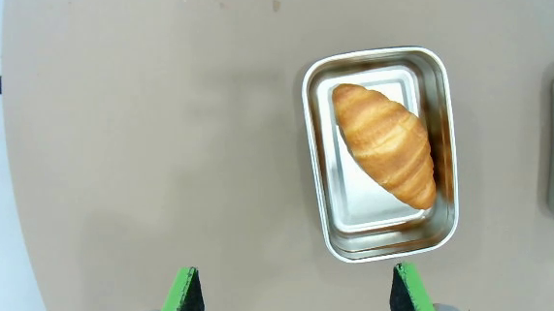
The physical width of the golden croissant @ (385, 138) comes out to 7 cm.
Lengthwise, the golden croissant @ (385, 138) comes in at around 12 cm.
